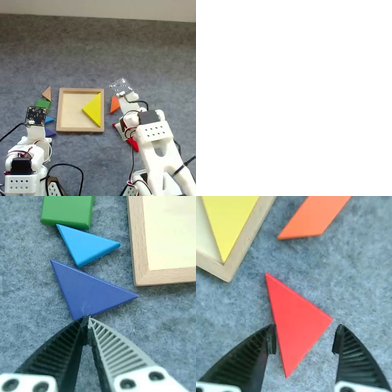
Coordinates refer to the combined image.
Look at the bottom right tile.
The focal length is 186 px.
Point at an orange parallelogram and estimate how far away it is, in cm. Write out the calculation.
Location: (315, 214)
Edges: (300, 206), (326, 227)
Apparent size = √((326 − 300)² + (227 − 206)²) = 33 px
Real size ≈ 2.5 cm
Depth = focal length × real size / apparent size = 186 × 2.5 / 33 = 14.1 cm
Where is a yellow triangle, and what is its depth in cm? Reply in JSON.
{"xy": [228, 216], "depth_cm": 13.5}
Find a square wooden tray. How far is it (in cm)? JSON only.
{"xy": [241, 241], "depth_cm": 14.0}
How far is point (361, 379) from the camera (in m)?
0.080
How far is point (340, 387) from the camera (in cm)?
7.5
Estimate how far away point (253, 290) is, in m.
0.157
